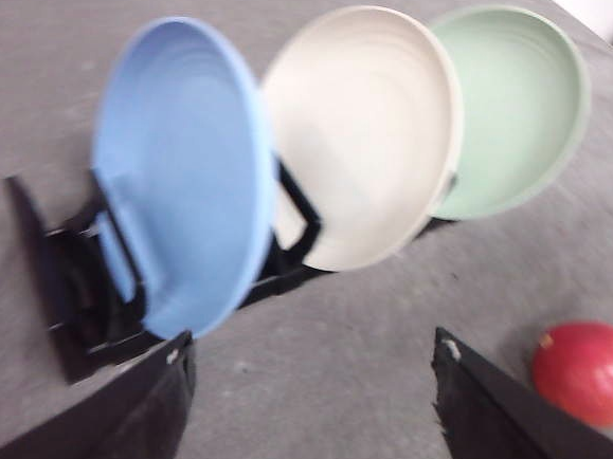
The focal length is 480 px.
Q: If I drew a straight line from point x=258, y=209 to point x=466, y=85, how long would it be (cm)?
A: 32.6 cm
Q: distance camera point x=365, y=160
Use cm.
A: I'd estimate 39.4 cm.
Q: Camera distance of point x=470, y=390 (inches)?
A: Approximately 3.9 in.
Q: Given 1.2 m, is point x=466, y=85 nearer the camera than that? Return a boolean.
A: true
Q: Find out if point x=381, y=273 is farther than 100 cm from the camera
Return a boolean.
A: false
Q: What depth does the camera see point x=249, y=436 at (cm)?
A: 33.2 cm or so.
